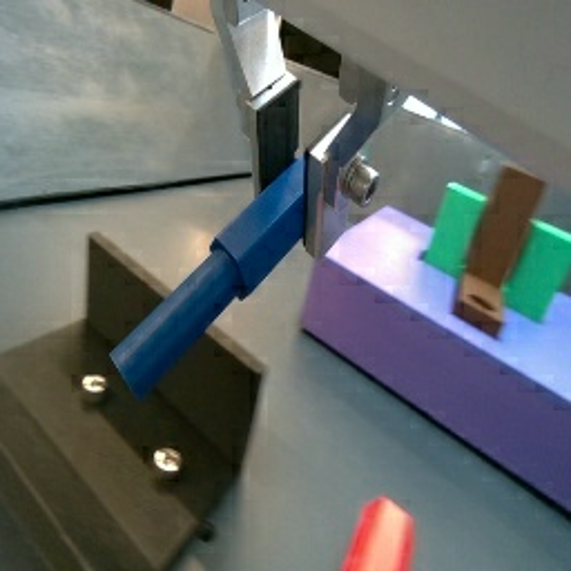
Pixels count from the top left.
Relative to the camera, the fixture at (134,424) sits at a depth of 17 centimeters.
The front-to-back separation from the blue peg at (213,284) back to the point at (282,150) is 2 centimeters.
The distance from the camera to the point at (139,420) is 17 centimeters.
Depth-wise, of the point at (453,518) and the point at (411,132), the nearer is the point at (453,518).
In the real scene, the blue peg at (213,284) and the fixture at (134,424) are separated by 9 centimeters, point to point.
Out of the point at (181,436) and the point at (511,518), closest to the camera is the point at (181,436).
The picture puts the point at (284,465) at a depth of 18 centimeters.
